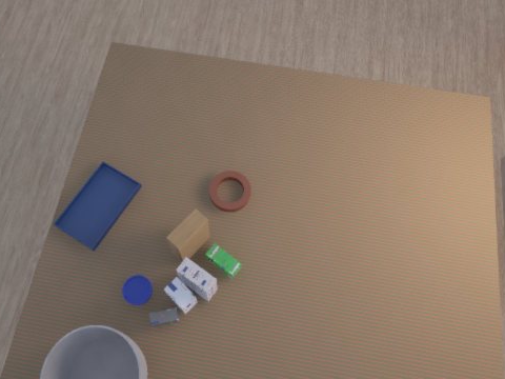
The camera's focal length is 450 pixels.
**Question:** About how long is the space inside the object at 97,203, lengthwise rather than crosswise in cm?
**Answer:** 21.0

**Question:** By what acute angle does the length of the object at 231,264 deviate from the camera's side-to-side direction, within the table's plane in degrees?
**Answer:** 38

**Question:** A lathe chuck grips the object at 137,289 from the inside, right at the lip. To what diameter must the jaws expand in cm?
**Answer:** 6.8

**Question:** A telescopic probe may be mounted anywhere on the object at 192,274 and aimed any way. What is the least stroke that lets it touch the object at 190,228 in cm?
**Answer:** 2.1

